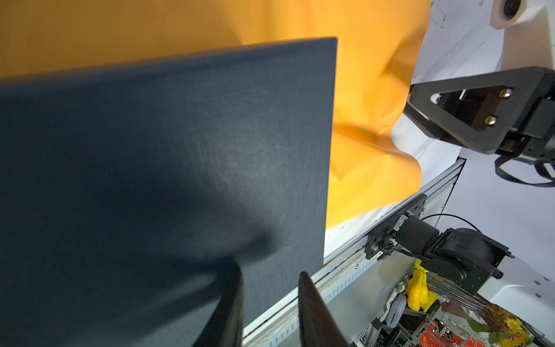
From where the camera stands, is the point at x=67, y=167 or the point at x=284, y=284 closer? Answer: the point at x=67, y=167
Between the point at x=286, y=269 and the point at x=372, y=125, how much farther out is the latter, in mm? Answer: about 106 mm
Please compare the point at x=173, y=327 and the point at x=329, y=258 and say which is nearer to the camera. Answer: the point at x=173, y=327
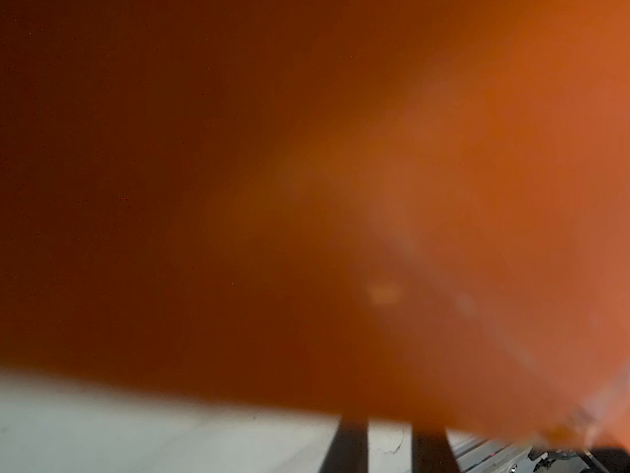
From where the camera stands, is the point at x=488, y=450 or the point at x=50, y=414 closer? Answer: the point at x=50, y=414
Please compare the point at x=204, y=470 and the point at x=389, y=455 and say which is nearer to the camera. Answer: the point at x=204, y=470
